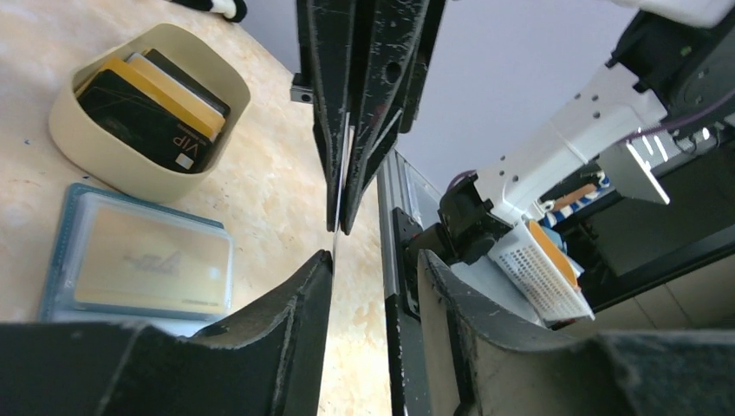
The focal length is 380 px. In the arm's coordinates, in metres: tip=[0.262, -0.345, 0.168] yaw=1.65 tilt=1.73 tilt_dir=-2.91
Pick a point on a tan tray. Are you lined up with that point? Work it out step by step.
Tan tray: at (130, 169)
Spot straight below the gripper: (187, 396)
Gap right in the image ≈ -0.100 m
Gap up in the image ≈ 0.097 m
Image right, in the arm's axes = (cos(yaw), sin(yaw)) = (cos(1.65), sin(1.65)) = (-0.079, 0.997)
Image up, in the arm's axes = (-sin(yaw), cos(yaw)) = (-0.997, -0.079)
Move = gap right · image right + gap up · image up = -0.100 · (-0.079, 0.997) + 0.097 · (-0.997, -0.079) = (-0.089, -0.107) m
New position = tip + move = (0.262, -0.345) + (-0.089, -0.107) = (0.173, -0.452) m
Distance to move = √((-0.089)² + (-0.107)²) = 0.139 m
Lined up (within 0.02 m)? 0.139 ≥ 0.02, so no
